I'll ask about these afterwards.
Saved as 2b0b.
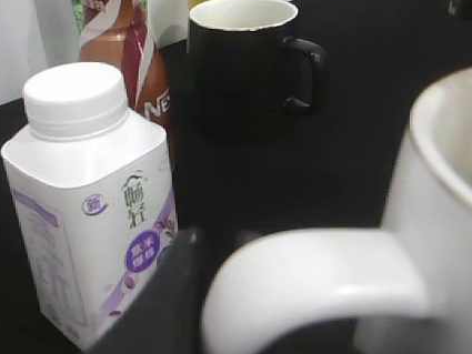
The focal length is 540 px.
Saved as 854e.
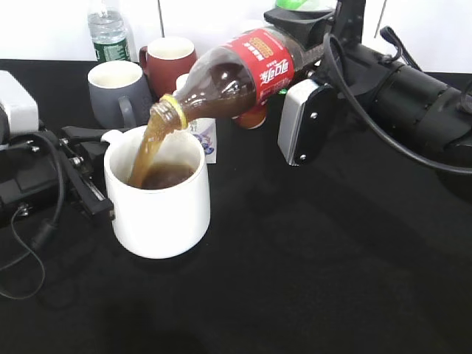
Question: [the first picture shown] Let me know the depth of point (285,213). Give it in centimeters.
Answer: 32.3

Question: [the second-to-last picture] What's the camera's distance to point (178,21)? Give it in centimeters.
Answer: 56.2

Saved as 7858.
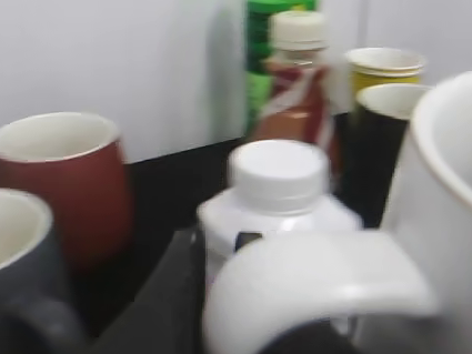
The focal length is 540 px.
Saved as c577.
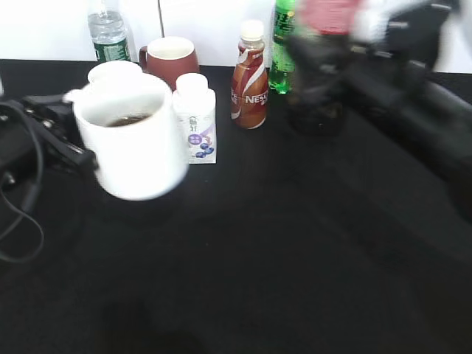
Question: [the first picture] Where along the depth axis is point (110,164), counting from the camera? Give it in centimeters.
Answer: 20.5

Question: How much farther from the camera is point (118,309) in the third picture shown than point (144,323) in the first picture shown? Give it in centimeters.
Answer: 23.8

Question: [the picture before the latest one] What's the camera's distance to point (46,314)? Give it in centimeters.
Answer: 21.3

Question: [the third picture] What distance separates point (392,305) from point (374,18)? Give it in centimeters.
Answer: 55.1

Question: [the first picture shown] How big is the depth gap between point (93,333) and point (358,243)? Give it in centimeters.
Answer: 15.2

